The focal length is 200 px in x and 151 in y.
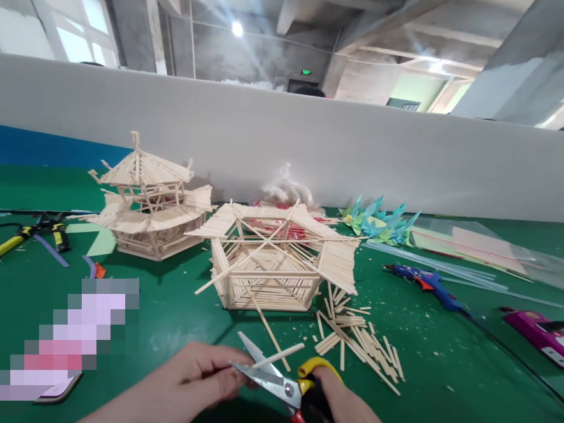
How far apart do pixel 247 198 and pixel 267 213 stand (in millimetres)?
237

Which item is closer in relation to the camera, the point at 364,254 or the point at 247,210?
the point at 247,210

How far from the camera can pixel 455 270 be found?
53.9 cm

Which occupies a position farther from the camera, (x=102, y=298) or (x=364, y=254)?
(x=364, y=254)

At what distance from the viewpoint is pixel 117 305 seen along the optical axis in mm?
294

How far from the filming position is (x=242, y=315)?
1.051 ft

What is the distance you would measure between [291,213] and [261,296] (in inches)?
8.53

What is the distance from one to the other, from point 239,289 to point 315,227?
0.208 meters

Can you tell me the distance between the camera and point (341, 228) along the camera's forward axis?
0.631m

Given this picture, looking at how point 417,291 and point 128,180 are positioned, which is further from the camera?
point 417,291

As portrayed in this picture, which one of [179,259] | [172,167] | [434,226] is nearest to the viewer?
[172,167]

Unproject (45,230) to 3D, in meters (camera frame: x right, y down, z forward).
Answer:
(-0.532, 0.058, 0.411)

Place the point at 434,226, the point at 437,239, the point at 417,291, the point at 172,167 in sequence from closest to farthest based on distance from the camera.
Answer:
the point at 172,167 < the point at 417,291 < the point at 437,239 < the point at 434,226

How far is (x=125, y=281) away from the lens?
0.310 m

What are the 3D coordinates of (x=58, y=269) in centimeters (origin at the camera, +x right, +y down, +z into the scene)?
(-40.9, 14.2, 33.5)

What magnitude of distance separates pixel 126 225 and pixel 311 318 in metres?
0.381

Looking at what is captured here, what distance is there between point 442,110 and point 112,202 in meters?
8.796

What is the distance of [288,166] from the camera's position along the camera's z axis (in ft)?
1.838

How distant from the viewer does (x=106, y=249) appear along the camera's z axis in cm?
39.2

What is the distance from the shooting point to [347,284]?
27.9 cm

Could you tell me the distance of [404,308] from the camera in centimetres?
39.6

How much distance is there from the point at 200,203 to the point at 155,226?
134 mm

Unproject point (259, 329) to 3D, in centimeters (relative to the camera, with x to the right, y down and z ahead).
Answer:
(-3.4, 24.1, 30.5)
